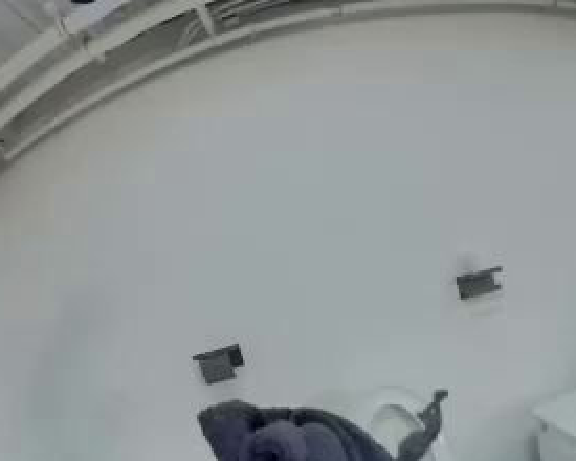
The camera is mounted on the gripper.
What's the distance to the point at (403, 135) from the camera position?
A. 2.11 meters
B. 0.97 meters
C. 1.43 meters
Answer: C.
what depth is the point at (185, 158) at
A. 5.04 meters
B. 9.19 meters
C. 1.52 meters
D. 2.77 meters
Answer: C.
Which of these is closer to the viewer: the point at (147, 386) or the point at (76, 244)?
A. the point at (76, 244)
B. the point at (147, 386)
Answer: B.
Need depth of the point at (195, 262) from the camera.
A. 2.78 meters
B. 0.34 meters
C. 1.38 meters
D. 0.68 meters
Answer: C.
